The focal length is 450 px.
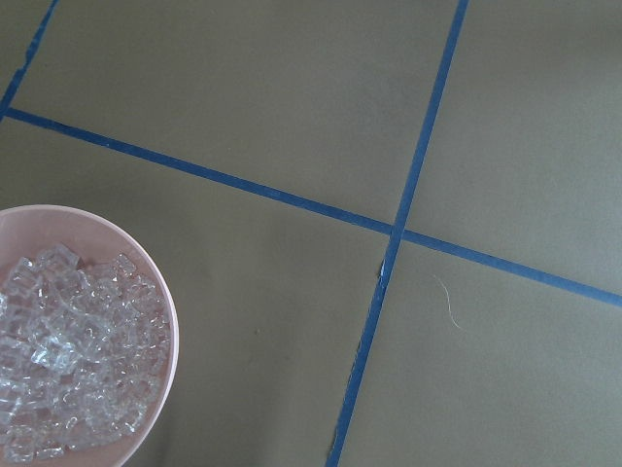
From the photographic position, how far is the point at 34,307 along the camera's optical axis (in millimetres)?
357

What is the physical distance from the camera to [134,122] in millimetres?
436

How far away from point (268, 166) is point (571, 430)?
14.08 inches

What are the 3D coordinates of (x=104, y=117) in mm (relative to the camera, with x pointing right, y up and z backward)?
(-202, 112, -437)

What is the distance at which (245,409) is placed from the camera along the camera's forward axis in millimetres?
386

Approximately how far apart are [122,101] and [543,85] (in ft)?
1.380

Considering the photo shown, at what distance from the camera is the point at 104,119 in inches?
17.18

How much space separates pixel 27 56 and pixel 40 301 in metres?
0.256

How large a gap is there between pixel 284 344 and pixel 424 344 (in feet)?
0.408

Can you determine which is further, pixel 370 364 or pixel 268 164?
pixel 268 164

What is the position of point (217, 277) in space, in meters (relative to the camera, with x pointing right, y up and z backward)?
(-0.086, -0.041, -0.408)

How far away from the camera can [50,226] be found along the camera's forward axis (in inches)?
13.43

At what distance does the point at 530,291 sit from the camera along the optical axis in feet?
1.350

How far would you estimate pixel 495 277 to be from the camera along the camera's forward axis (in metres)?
0.413

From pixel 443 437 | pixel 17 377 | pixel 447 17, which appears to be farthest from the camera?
pixel 447 17

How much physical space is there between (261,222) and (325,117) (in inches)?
4.79

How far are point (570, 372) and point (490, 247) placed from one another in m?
0.129

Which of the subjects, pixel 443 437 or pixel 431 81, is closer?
pixel 443 437

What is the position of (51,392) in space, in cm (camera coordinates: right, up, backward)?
(-20.0, -12.3, -34.4)

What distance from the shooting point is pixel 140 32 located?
17.96 inches

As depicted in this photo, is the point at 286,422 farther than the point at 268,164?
No

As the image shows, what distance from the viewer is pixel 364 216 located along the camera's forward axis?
42.2cm

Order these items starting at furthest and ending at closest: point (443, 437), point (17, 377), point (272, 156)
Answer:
point (272, 156) → point (443, 437) → point (17, 377)
